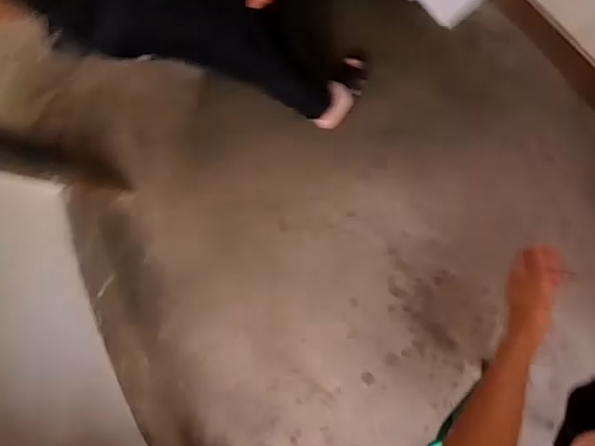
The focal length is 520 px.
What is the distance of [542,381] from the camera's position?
1294 mm

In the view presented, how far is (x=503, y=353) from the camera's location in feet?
1.582

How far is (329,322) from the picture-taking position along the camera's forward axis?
175.9 cm

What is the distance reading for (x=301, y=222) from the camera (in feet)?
6.083

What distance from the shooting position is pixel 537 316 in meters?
0.492

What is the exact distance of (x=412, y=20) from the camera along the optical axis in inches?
63.83

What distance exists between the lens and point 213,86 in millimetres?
1871

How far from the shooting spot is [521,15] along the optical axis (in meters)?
1.415

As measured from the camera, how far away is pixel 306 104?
5.871 feet
